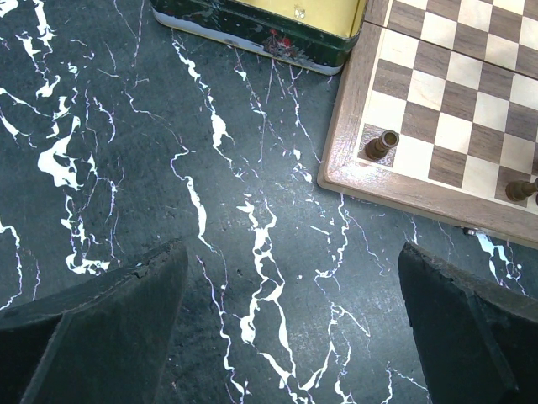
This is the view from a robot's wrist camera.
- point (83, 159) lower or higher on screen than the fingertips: higher
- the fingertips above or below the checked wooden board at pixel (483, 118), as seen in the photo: below
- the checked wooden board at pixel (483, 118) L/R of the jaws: right
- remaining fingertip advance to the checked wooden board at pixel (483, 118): 0.17m
